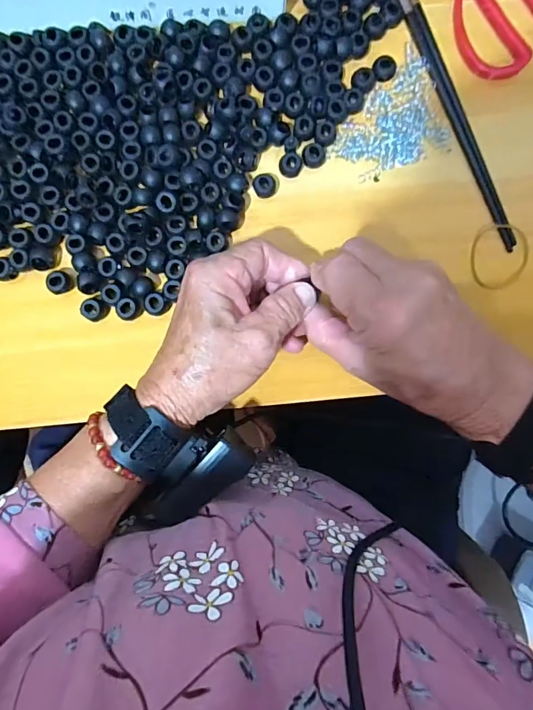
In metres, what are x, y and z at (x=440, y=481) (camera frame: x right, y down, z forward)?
(0.161, 0.117, 0.416)

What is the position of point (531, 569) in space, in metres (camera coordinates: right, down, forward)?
(0.295, 0.238, 0.501)

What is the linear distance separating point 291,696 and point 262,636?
28 millimetres

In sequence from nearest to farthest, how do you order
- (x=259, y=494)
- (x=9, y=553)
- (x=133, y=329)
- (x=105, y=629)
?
1. (x=105, y=629)
2. (x=9, y=553)
3. (x=259, y=494)
4. (x=133, y=329)

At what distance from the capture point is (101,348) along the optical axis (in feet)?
1.248

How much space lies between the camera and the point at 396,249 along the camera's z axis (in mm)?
339

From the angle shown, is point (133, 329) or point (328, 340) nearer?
point (328, 340)

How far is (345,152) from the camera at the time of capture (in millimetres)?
336

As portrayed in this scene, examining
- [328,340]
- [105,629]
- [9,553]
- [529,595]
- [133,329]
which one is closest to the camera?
[105,629]

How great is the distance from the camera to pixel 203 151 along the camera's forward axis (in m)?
0.326

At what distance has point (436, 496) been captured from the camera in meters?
0.415

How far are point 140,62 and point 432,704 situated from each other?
41.5 cm

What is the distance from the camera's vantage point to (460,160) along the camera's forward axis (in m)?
0.341

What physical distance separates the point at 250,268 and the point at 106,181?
140 millimetres

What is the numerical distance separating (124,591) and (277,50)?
368 mm

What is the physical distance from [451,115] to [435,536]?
357mm

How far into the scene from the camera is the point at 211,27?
0.326 meters

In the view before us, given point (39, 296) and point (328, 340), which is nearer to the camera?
point (328, 340)

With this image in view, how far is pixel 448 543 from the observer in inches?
15.71

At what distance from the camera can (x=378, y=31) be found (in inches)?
13.13

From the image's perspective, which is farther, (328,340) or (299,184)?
(299,184)

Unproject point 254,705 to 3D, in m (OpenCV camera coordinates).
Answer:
(-0.005, 0.129, 0.165)

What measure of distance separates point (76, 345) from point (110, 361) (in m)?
0.031
